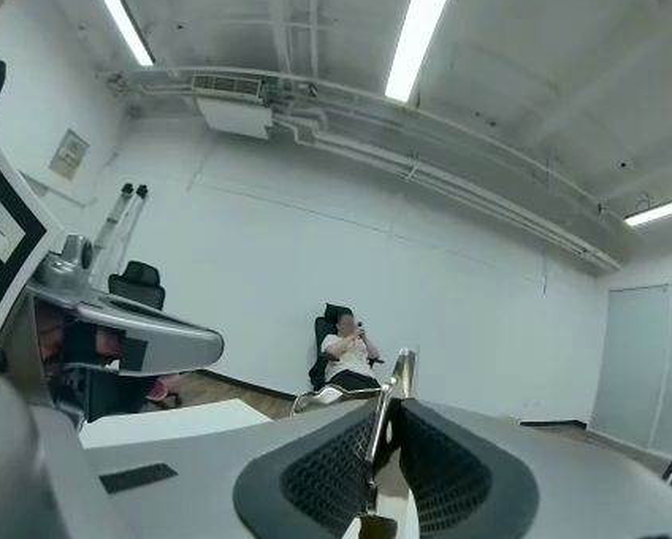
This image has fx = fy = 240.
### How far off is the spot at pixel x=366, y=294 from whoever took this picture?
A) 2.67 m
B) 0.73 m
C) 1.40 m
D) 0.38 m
A

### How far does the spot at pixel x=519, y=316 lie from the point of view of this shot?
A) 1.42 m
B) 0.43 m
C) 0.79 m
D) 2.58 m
D

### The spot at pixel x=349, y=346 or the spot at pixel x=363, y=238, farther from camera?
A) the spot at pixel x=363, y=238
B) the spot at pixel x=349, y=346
A

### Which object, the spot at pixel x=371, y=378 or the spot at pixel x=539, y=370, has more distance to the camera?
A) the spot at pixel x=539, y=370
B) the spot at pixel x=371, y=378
A

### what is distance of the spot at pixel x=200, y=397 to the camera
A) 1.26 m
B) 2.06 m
B

